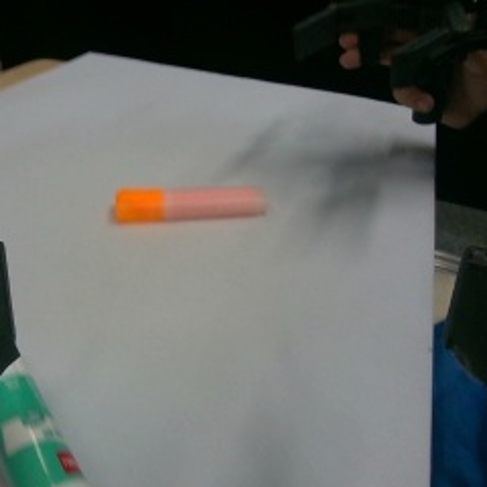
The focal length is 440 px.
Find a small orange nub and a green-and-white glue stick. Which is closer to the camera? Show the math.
Small orange nub: at (141, 203), depth: about 32.3 cm
Green-and-white glue stick: at (39, 461), depth: about 16.1 cm
Comparison: 16.1 < 32.3
Closer to the camera: green-and-white glue stick
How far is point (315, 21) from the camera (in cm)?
34.4
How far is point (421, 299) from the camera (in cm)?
27.6
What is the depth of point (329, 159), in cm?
42.9
